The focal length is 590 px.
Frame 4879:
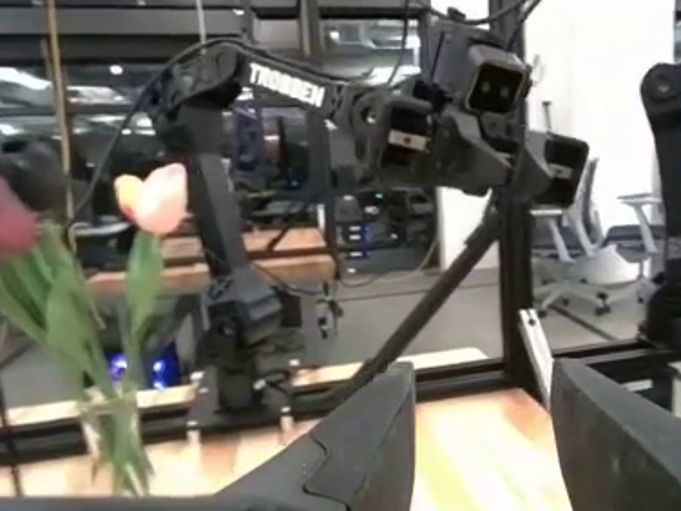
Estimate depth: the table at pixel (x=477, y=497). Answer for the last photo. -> 0.52 m
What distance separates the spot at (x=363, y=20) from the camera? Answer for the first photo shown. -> 4.70 m
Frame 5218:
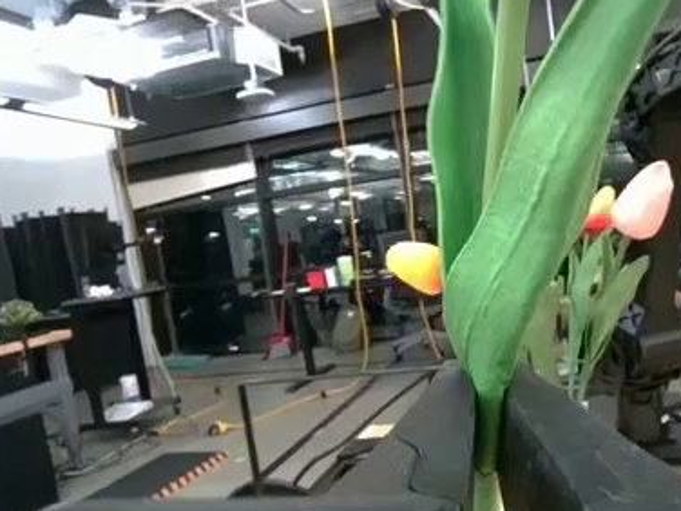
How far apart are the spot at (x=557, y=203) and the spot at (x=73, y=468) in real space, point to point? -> 3.92 m
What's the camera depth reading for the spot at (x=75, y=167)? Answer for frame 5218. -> 4.90 m
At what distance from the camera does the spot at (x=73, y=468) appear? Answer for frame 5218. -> 3.49 m
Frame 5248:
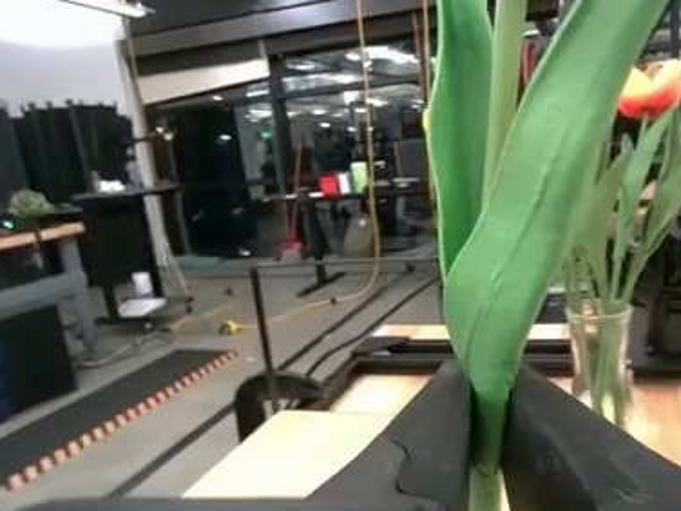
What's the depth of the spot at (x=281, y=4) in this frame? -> 4.88 m
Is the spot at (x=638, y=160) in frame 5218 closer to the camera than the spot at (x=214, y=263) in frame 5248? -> Yes
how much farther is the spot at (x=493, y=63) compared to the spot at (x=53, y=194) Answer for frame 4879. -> 0.08 m
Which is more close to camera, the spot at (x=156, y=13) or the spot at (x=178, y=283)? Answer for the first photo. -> The spot at (x=178, y=283)
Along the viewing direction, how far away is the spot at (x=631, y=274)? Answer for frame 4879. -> 3.90 m
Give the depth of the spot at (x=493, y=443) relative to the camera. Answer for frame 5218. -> 0.09 m
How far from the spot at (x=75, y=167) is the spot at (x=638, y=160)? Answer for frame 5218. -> 4.97 m
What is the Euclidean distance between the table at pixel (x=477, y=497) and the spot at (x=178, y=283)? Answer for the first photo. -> 1.57 m
